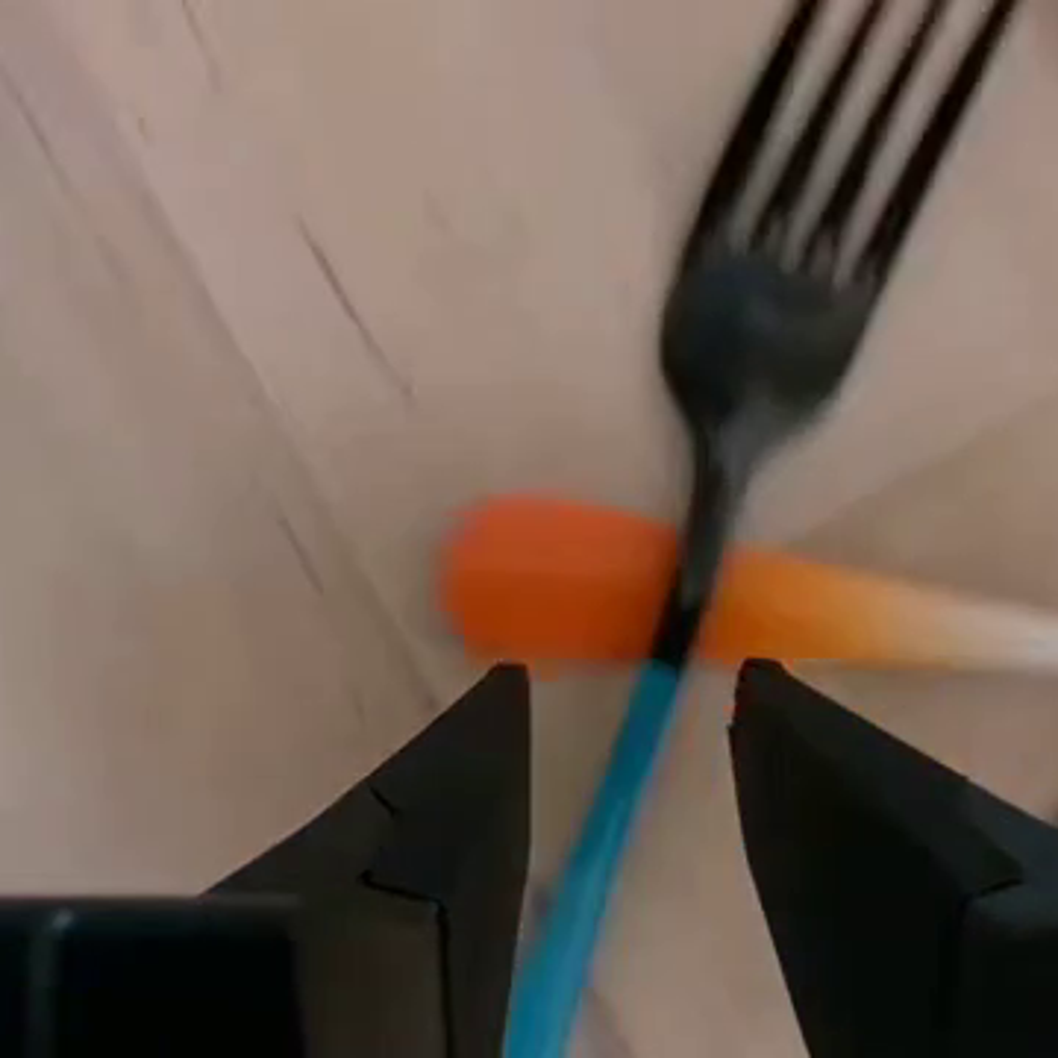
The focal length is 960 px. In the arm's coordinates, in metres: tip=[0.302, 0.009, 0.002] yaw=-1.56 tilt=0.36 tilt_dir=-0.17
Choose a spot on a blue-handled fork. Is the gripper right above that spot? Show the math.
Blue-handled fork: pixel (712, 512)
Spot straight below the gripper: (628, 680)
Offset right in the image ≈ 0.010 m
Offset up in the image ≈ 0.021 m
Image right, in the arm's axes = (cos(yaw), sin(yaw)) = (cos(-1.56), sin(-1.56)) = (0.011, -1.000)
Image up, in the arm's axes = (-sin(yaw), cos(yaw)) = (1.000, 0.011)
Move = offset right · image right + offset up · image up = 0.010 · (0.011, -1.000) + 0.021 · (1.000, 0.011) = (0.021, -0.010) m
New position = tip + move = (0.302, 0.009) + (0.021, -0.010) = (0.323, -0.001) m
Length of the move = √(0.021² + (-0.010)²) = 0.023 m
Lined up (within 0.02 m)? 0.023 ≥ 0.02, so no
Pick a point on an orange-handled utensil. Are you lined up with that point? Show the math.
Orange-handled utensil: pixel (794, 601)
Spot straight below the gripper: (628, 680)
Offset right in the image ≈ 0.020 m
Offset up in the image ≈ 0.010 m
Image right, in the arm's axes = (cos(yaw), sin(yaw)) = (cos(-1.56), sin(-1.56)) = (0.011, -1.000)
Image up, in the arm's axes = (-sin(yaw), cos(yaw)) = (1.000, 0.011)
Move = offset right · image right + offset up · image up = 0.020 · (0.011, -1.000) + 0.010 · (1.000, 0.011) = (0.010, -0.020) m
New position = tip + move = (0.302, 0.009) + (0.010, -0.020) = (0.312, -0.011) m
Length of the move = √(0.010² + (-0.020)²) = 0.022 m
Lined up (within 0.02 m)? 0.022 ≥ 0.02, so no
